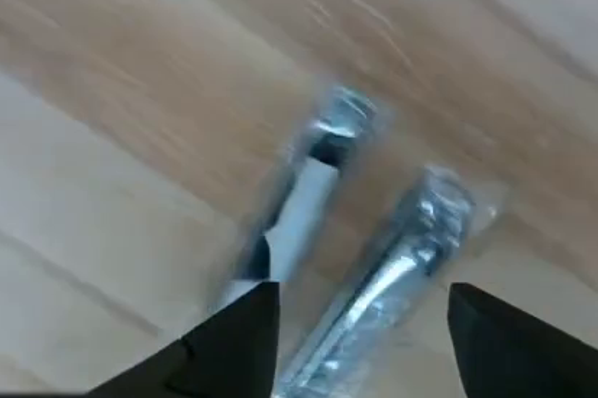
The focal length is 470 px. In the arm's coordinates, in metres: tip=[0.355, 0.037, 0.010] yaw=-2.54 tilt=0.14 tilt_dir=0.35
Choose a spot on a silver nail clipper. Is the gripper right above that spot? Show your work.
Silver nail clipper: pixel (417, 240)
Where the gripper would land: (369, 281)
Error right in the picture ≈ 0.012 m
Error up in the picture ≈ 0.011 m
Picture right, in the arm's axes = (cos(yaw), sin(yaw)) = (cos(-2.54), sin(-2.54)) = (-0.824, -0.566)
Picture up, in the arm's axes = (-sin(yaw), cos(yaw)) = (0.566, -0.824)
Move = error right · picture right + error up · picture up = 0.012 · (-0.824, -0.566) + 0.011 · (0.566, -0.824) = (-0.004, -0.016) m
Goal = tip + move = (0.355, 0.037) + (-0.004, -0.016) = (0.351, 0.021) m
Distance to move = √((-0.004)² + (-0.016)²) = 0.016 m
Lined up (within 0.02 m)? 0.016 < 0.02, so yes
